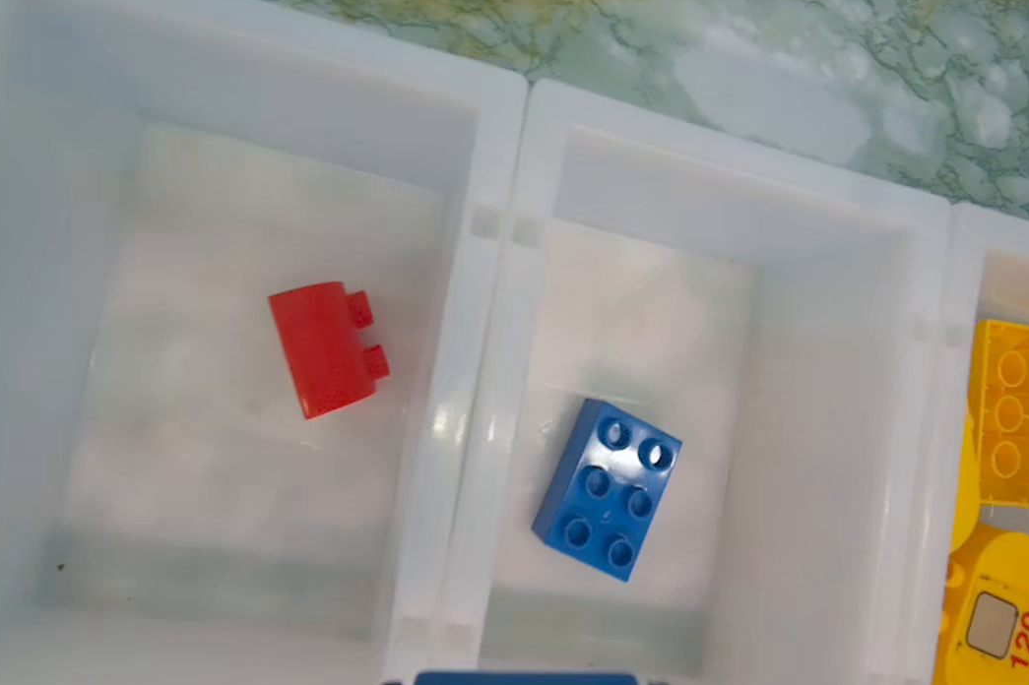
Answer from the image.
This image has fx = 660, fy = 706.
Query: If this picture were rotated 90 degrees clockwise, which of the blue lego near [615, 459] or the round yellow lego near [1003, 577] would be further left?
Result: The round yellow lego
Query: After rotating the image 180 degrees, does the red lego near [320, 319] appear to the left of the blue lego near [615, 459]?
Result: No
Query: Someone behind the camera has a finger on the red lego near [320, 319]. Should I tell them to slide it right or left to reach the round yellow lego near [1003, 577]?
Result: Right
